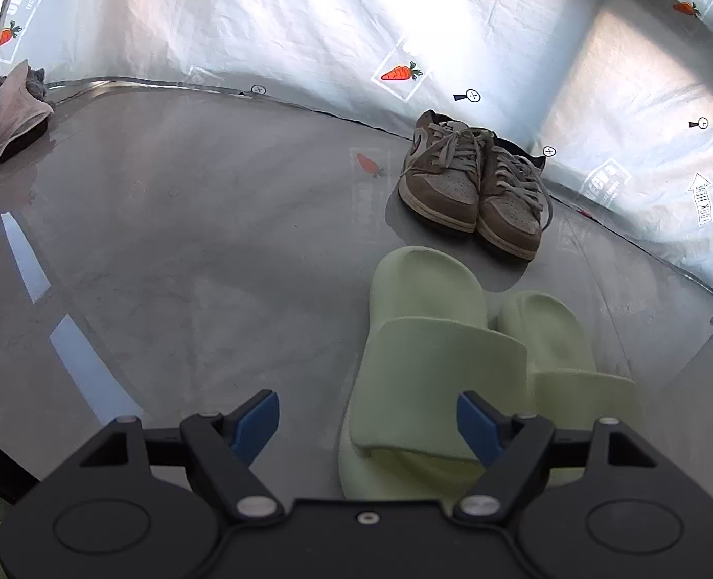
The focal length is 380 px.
Next: the point at (260,240) or the white printed sheet at (312,25), which is closer to the camera? Tell me briefly.
Answer:
It's the point at (260,240).
From this vantage point, how far off is the point at (297,30)? Round it. Tell me briefly.
Answer:
About 0.57m from the camera.
I'd like the distance from the camera to the point at (448,101). Round it. Tell me briefly.
Answer:
About 0.63m.
Let me know whether the point at (241,205) is farther from the camera than 0.2m. Write 1 for yes and 0 for no.
Answer:
1
Work out how far the point at (225,117) is from the camera's viewpoint. Round it. Tell me briefly.
Answer:
That's 0.53m.
